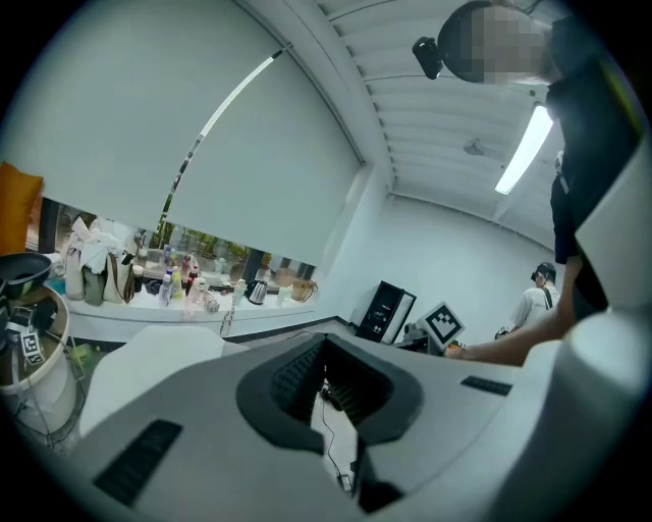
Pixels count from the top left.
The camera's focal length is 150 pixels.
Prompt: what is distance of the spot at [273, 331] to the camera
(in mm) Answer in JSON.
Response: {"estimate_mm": 1570}

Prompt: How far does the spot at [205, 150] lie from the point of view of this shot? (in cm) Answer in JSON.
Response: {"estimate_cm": 72.0}

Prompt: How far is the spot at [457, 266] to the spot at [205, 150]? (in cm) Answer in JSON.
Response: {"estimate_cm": 348.4}

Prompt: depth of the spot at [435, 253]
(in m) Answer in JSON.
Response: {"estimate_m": 2.372}

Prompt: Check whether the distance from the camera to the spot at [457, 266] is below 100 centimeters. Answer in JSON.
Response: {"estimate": false}

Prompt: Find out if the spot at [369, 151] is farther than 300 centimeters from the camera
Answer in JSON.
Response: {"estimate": false}

